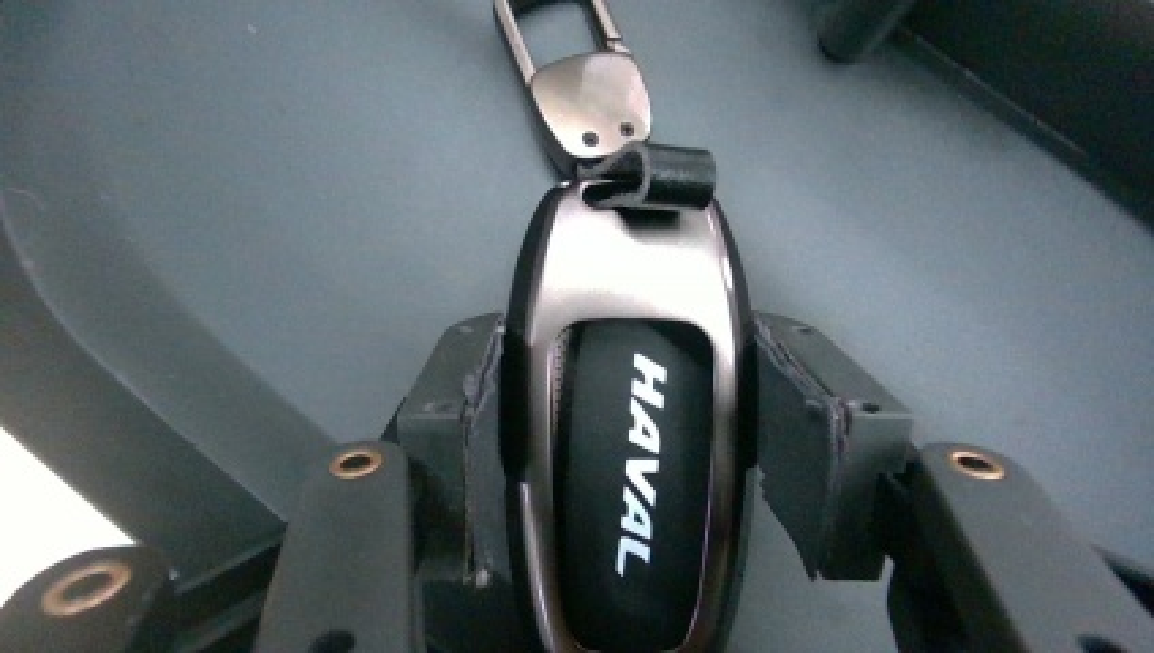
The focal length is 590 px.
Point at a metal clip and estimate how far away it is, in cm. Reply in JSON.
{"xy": [586, 88], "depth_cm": 11.5}
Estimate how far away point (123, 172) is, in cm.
11.7
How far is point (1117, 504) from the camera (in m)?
0.110
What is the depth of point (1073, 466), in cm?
11.1
